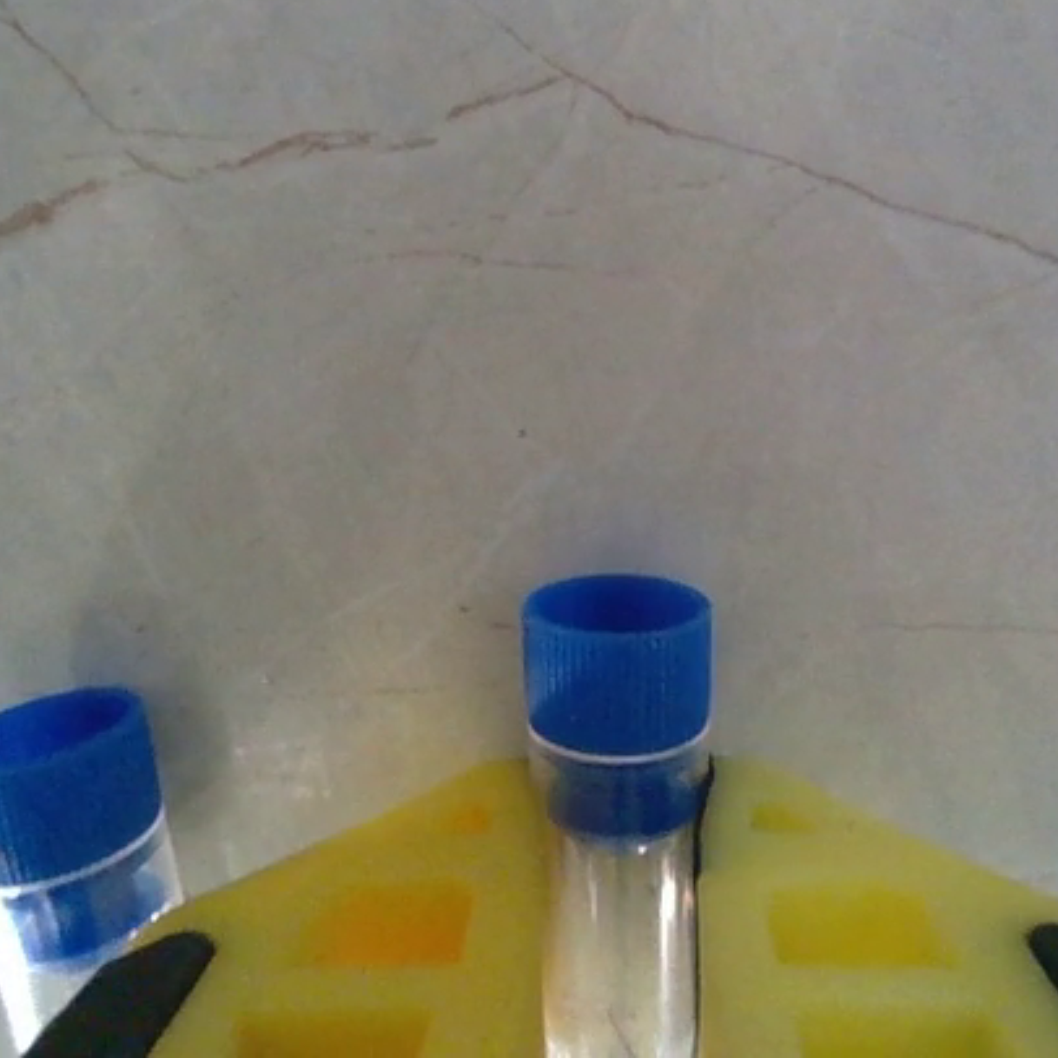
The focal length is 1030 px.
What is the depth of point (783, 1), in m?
0.08
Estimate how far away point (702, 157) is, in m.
0.08
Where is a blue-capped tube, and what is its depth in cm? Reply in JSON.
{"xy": [616, 642], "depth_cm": 7.9}
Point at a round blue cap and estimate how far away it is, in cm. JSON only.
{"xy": [53, 785], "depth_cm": 8.2}
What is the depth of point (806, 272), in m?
0.09
